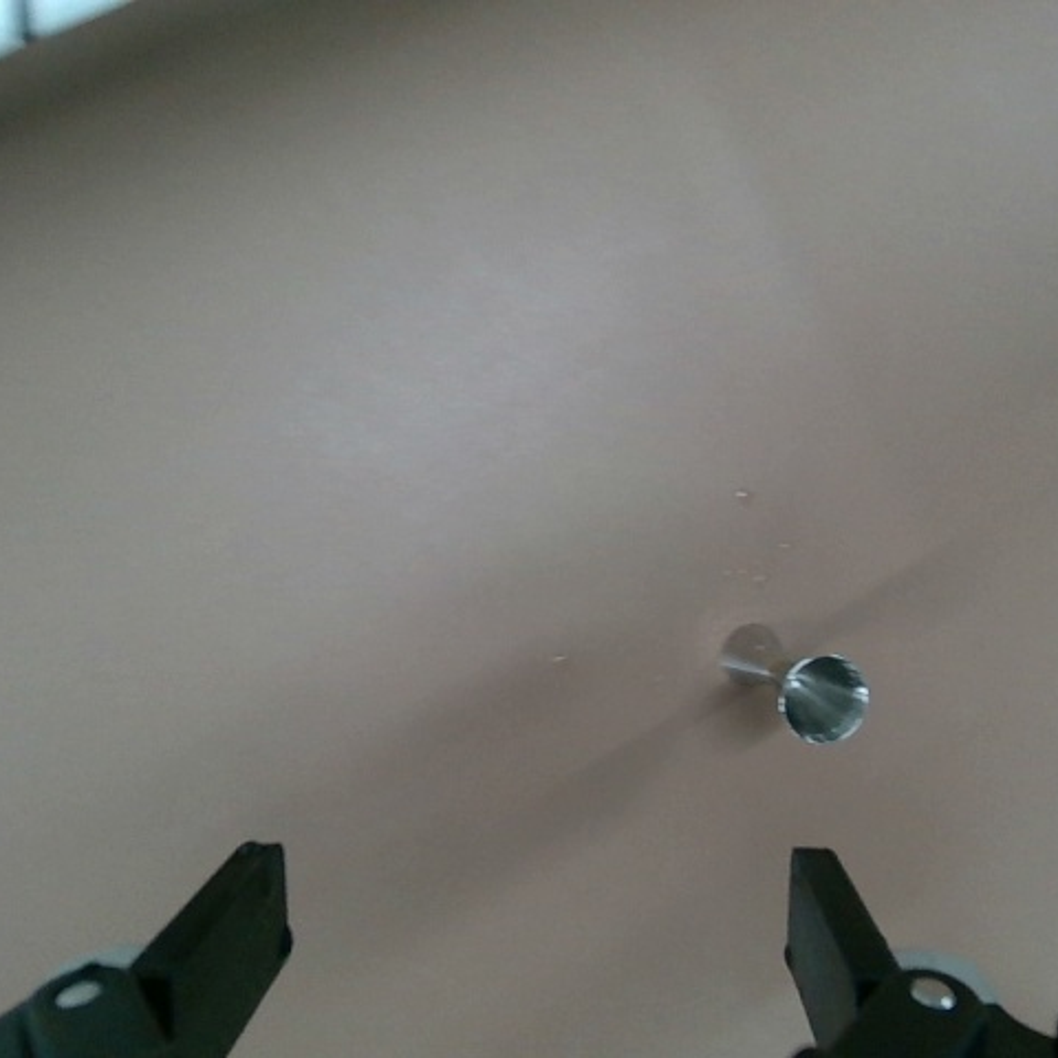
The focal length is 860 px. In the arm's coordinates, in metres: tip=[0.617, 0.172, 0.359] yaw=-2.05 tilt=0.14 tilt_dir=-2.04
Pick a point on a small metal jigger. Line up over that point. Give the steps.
Small metal jigger: at (821, 688)
Spot straight below the gripper: (495, 590)
Offset right in the picture ≈ 0.173 m
Offset up in the picture ≈ -0.050 m
Picture right, in the arm's axes = (cos(yaw), sin(yaw)) = (cos(-2.05), sin(-2.05)) = (-0.461, -0.887)
Picture up, in the arm's axes = (-sin(yaw), cos(yaw)) = (0.887, -0.461)
Move = offset right * picture right + offset up * picture up = 0.173 * (-0.461, -0.887) + (-0.050) * (0.887, -0.461) = (-0.124, -0.130) m
Goal = tip + move = (0.617, 0.172) + (-0.124, -0.130) = (0.493, 0.042) m
Length of the move = sqrt((-0.124)^2 + (-0.130)^2) = 0.180 m
Lined up to begin with (within 0.02 m)? 0.180 >= 0.02, so no
